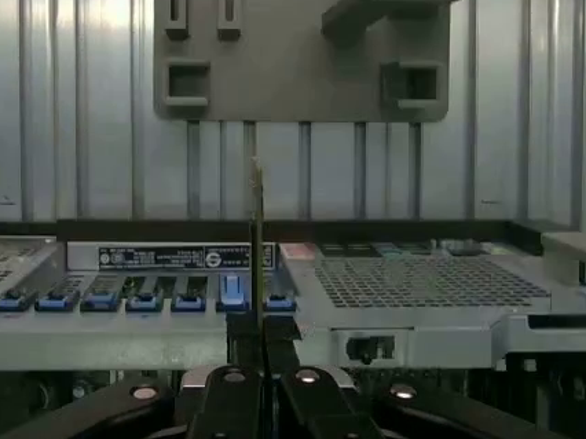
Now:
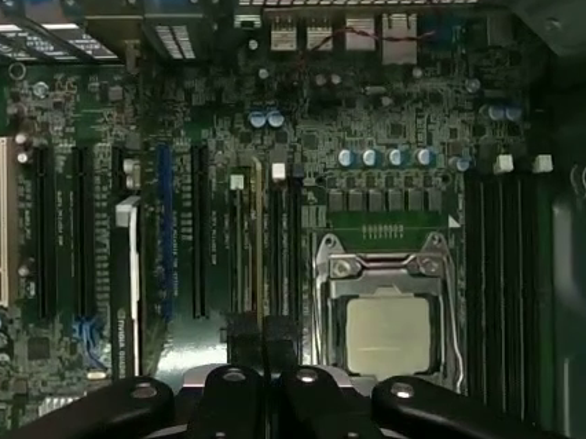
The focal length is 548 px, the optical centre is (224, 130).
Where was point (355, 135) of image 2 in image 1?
hidden
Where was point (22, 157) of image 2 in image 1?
hidden
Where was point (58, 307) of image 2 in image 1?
out of view
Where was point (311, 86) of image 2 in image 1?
hidden
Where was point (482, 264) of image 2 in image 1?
hidden
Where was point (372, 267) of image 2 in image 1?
hidden
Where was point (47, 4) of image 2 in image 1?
hidden
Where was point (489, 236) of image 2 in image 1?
hidden
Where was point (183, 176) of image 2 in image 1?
hidden
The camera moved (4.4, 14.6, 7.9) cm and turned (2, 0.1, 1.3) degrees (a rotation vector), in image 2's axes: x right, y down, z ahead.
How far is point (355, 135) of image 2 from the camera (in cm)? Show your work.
Same point in image 1: hidden, so can't triangulate
Depth by eye ~ 28.8 cm
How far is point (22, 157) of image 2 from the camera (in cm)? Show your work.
Same point in image 1: hidden, so can't triangulate
Depth by eye ~ 27.5 cm
